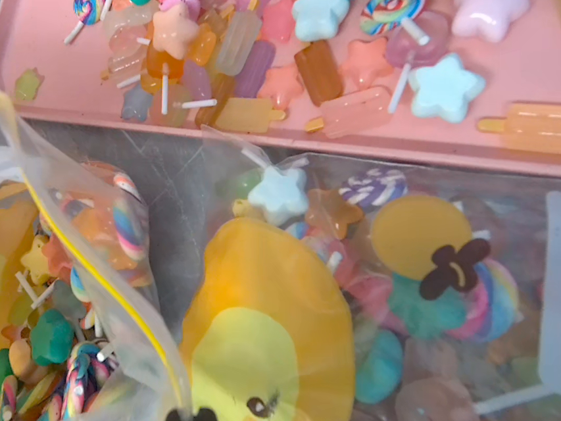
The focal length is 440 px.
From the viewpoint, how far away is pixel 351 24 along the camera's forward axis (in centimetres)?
20.2

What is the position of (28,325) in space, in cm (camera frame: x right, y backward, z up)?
(-12.6, -20.5, -5.4)

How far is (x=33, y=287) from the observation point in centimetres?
20.7

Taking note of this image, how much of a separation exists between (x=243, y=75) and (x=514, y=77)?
0.108 metres

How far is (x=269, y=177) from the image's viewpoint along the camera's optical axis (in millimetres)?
184

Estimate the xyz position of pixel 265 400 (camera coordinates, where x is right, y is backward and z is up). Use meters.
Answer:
(-0.007, -0.149, -0.057)

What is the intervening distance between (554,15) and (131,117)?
0.620 feet

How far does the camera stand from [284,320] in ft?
0.506

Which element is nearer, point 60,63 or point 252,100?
point 252,100

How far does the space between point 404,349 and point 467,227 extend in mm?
40

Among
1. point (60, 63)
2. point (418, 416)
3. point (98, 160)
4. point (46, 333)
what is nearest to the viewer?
point (418, 416)

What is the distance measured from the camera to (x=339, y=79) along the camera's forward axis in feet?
0.651

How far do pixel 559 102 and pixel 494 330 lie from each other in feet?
0.259

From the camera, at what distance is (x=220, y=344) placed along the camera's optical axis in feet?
0.523

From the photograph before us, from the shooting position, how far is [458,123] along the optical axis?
7.14 inches

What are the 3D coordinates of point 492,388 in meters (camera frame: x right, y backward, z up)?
(0.059, -0.148, -0.048)

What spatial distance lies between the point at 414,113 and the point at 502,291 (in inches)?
2.61

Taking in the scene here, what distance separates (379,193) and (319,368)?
0.060 meters

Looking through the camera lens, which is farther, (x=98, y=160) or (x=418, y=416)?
(x=98, y=160)

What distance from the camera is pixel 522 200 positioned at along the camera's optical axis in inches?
6.25

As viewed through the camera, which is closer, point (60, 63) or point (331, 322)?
point (331, 322)

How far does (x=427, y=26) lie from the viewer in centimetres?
18.4

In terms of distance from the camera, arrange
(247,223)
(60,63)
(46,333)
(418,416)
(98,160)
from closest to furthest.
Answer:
(418,416) → (247,223) → (46,333) → (98,160) → (60,63)
